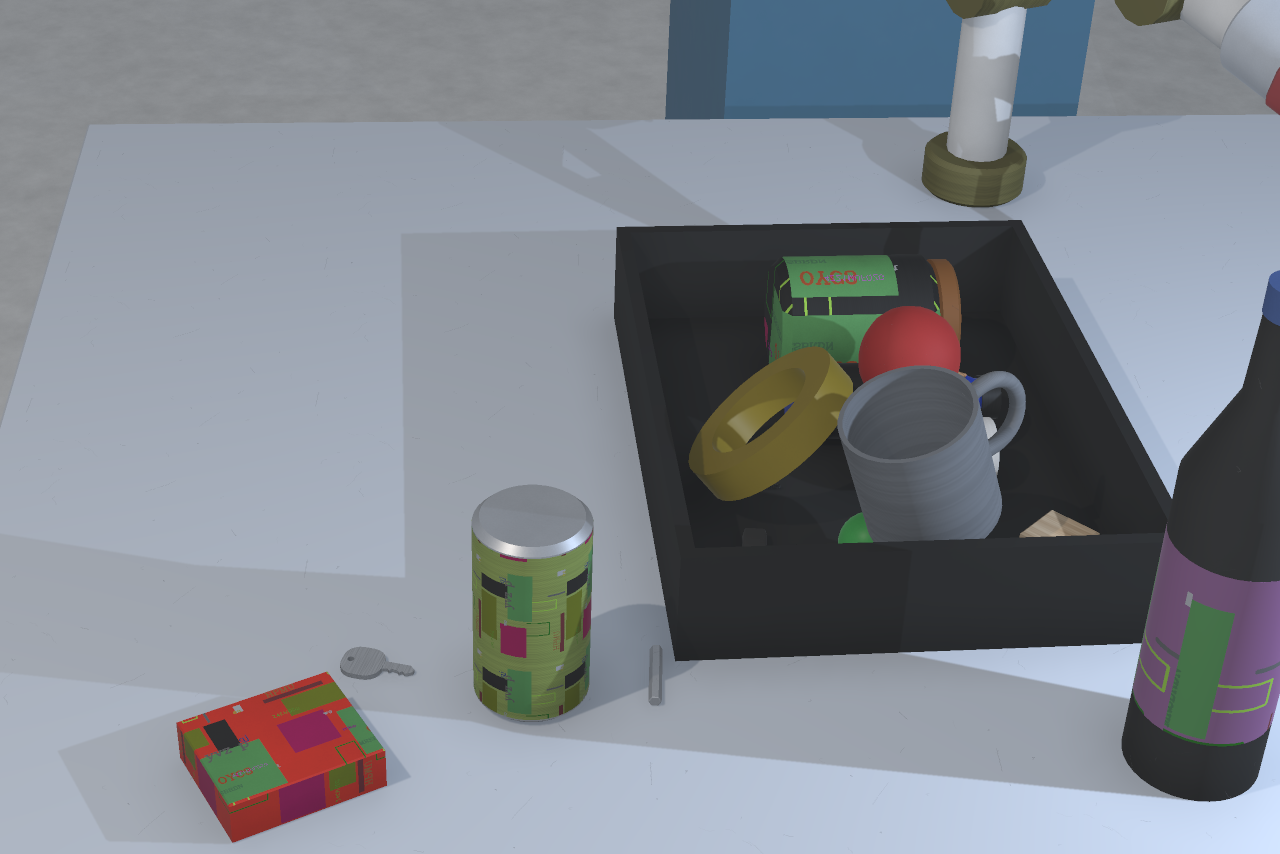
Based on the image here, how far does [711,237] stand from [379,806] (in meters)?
0.560

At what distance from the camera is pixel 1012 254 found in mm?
1542

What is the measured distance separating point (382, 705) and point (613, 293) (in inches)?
19.48

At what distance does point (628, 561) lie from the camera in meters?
1.307

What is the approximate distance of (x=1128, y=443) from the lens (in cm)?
130.1

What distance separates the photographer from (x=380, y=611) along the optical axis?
4.124ft

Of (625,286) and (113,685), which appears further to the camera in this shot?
(625,286)

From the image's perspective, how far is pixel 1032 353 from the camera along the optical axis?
1.498 meters

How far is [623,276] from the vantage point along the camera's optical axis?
1.477m

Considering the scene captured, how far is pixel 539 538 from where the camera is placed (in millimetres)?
1118

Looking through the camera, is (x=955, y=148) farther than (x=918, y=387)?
Yes

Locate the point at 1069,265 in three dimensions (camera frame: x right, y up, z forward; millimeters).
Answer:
(338, 127, 1650)

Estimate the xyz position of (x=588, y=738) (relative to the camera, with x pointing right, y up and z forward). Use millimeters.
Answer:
(-29, -173, 1168)

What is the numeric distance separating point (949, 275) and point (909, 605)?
12.41 inches

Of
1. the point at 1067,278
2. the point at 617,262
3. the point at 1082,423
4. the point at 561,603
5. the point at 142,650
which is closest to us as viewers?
the point at 561,603

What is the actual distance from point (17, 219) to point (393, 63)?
2.682 ft

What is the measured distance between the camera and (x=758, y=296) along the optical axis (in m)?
1.552
